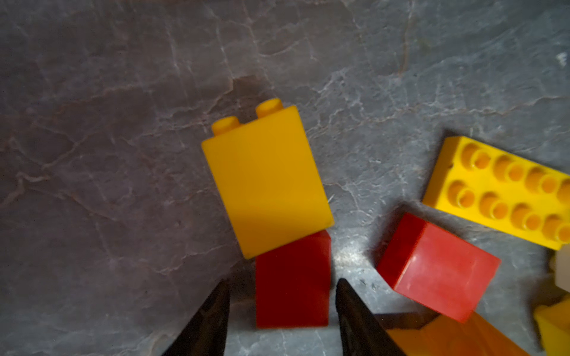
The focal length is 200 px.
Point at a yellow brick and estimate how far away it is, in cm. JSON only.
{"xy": [258, 153], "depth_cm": 6.6}
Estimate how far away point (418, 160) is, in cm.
9.7
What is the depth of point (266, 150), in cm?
6.6
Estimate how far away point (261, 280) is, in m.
0.086
